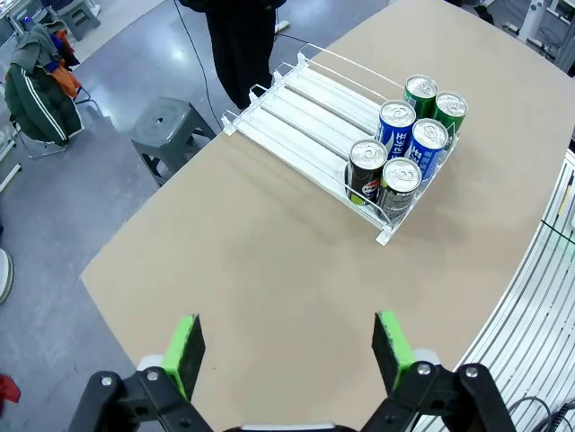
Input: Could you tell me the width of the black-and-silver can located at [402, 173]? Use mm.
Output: approx. 48 millimeters
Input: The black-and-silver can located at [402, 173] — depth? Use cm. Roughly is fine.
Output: approx. 41 centimeters
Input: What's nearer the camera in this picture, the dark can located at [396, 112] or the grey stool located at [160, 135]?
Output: the dark can
